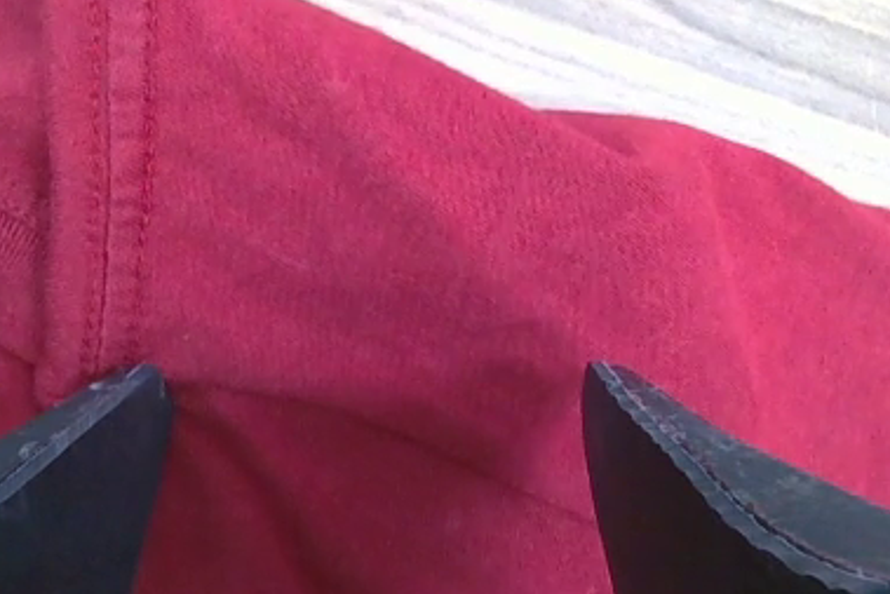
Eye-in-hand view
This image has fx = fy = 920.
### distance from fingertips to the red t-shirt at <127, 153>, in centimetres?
5.4

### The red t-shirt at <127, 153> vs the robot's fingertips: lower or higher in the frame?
higher

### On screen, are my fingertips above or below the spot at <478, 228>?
below

